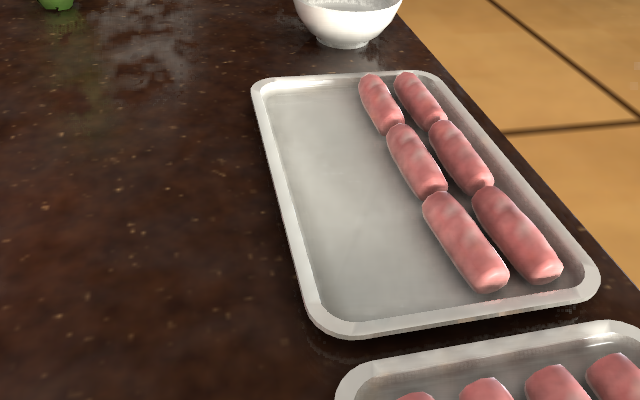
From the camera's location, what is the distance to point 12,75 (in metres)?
0.47

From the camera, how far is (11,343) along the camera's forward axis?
26.3 cm

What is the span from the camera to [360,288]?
299mm

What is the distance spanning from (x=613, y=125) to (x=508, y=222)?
84.52 inches

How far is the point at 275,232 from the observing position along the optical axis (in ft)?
1.10

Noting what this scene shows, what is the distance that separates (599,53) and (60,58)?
9.350ft

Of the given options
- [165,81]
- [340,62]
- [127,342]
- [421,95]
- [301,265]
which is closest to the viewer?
[127,342]

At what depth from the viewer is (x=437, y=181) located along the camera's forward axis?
13.79 inches

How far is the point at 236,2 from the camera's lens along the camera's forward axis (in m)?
0.64

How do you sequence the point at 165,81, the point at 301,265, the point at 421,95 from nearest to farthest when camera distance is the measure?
the point at 301,265, the point at 421,95, the point at 165,81

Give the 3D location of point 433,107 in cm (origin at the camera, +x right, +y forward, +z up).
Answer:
(9.4, 42.3, 7.6)

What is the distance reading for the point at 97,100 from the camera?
0.45m

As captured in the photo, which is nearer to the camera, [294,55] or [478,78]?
[294,55]

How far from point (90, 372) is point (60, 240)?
101mm

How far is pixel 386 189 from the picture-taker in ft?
1.21

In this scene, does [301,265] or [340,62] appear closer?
[301,265]

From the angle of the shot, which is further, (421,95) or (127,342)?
(421,95)

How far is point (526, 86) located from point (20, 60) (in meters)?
2.27

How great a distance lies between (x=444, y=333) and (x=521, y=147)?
6.056 ft

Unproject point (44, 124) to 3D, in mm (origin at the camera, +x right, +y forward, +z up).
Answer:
(-222, 413, 61)

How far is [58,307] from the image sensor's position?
11.08 inches

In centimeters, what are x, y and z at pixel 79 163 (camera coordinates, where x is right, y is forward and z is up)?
(-17.7, 37.8, 2.7)

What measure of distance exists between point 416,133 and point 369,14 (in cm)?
15.0
